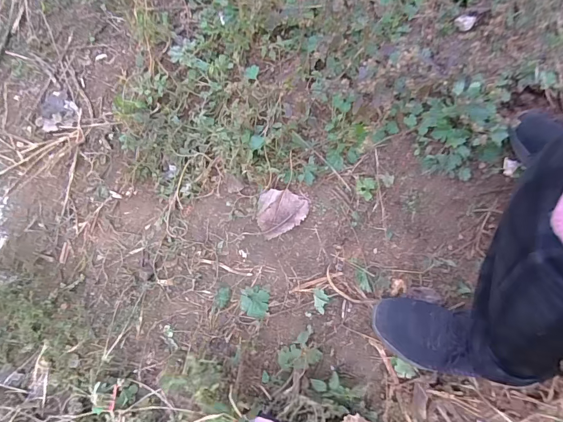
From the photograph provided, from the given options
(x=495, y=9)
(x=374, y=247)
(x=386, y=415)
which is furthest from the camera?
(x=495, y=9)

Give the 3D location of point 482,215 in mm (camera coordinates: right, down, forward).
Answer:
(353, 8, 621)

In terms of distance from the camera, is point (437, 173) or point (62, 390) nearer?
point (62, 390)

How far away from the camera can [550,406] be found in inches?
20.29

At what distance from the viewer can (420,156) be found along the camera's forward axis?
66.6cm

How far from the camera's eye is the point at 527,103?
707mm

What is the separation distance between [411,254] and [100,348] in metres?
0.538

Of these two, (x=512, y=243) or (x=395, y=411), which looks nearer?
(x=512, y=243)

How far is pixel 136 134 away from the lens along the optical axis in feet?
2.227

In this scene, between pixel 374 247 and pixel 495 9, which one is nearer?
pixel 374 247

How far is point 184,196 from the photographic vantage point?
0.667 metres

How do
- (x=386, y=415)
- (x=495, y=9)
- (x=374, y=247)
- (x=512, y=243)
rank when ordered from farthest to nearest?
(x=495, y=9)
(x=374, y=247)
(x=386, y=415)
(x=512, y=243)

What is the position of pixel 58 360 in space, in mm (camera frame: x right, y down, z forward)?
(-356, 239, 563)

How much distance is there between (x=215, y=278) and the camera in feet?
1.996

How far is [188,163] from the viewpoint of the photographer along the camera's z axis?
67.7 centimetres

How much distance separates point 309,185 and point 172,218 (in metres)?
0.260

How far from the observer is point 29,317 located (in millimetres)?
574

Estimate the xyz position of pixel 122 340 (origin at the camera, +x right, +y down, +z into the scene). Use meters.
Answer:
(-0.258, 0.210, 0.572)

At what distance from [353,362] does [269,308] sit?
0.157 meters

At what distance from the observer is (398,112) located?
2.190ft

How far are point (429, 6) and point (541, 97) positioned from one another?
0.973 feet

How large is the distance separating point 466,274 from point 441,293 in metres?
0.057

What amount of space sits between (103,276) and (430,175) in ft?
2.029
